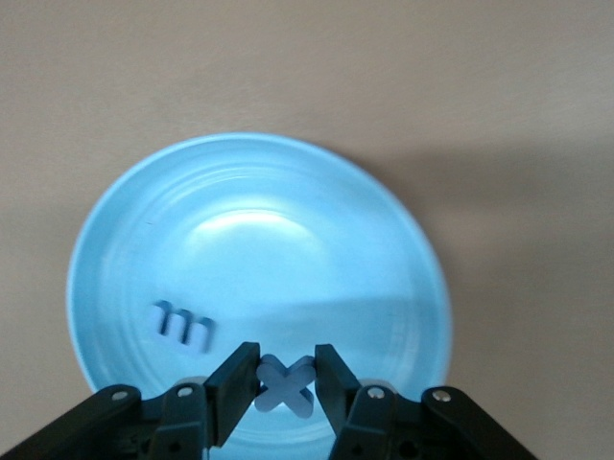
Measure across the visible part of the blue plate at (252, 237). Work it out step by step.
Physical span ≈ 18.6 cm
Edges: (70, 265), (437, 265)
Span in pixels = 437 - 70 = 367 px
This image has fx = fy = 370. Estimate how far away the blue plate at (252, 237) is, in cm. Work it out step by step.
Distance = focal length × physical span / span in pixels = 370 × 18.6 / 367 = 18.8 cm
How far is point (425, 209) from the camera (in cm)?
19.4
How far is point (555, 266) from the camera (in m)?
0.192
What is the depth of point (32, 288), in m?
0.232
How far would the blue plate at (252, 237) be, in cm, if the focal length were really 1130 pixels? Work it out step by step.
Distance = focal length × physical span / span in pixels = 1130 × 18.6 / 367 = 57.3 cm
